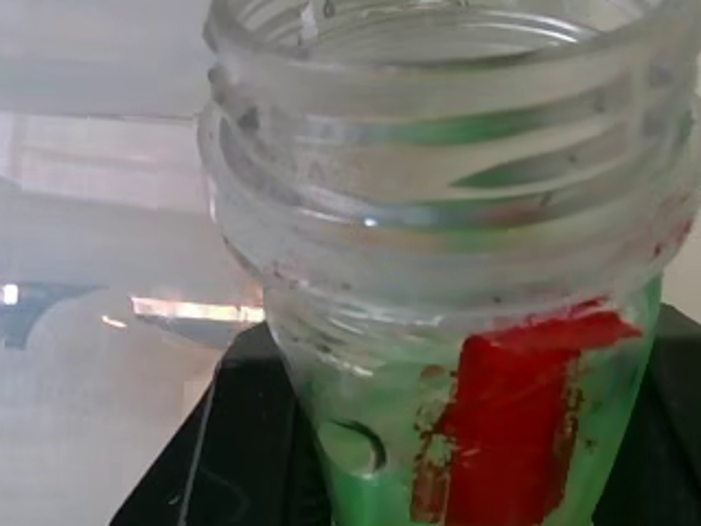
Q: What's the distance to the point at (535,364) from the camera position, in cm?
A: That's 6.1 cm.
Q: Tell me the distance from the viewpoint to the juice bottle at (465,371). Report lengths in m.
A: That's 0.061 m.
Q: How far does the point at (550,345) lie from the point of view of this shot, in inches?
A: Estimated at 2.4 in.
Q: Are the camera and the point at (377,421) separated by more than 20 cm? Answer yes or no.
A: No.
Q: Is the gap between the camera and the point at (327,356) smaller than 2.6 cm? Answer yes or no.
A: No.
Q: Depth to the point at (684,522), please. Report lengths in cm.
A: Roughly 6.3 cm.
